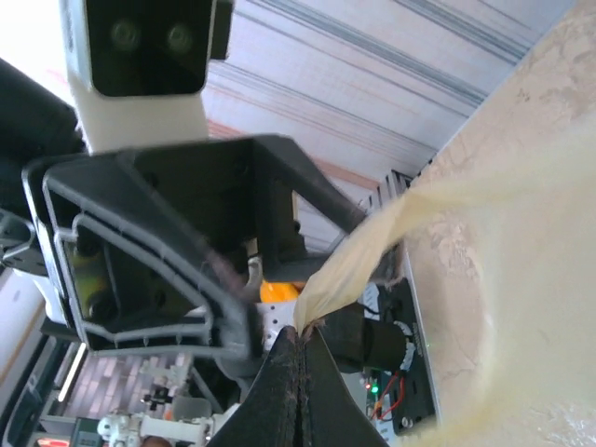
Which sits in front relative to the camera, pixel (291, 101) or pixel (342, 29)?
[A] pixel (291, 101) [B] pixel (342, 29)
B
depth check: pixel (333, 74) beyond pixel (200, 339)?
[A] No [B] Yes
B
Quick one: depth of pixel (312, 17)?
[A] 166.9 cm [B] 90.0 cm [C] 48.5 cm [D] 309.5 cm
C
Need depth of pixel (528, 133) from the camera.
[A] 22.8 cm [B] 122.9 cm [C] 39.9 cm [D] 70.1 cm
C
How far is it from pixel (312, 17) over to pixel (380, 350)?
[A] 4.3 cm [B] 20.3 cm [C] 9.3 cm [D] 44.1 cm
D
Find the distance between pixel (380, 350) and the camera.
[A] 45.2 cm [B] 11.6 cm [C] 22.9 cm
A
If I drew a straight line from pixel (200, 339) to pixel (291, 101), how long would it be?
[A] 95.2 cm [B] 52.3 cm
B
